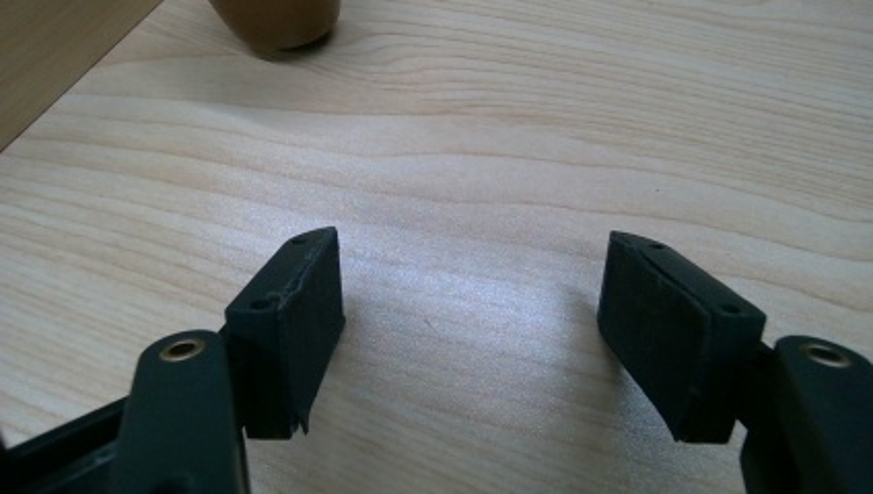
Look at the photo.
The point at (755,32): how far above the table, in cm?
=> ~0.0 cm
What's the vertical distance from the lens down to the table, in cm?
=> ~10.1 cm
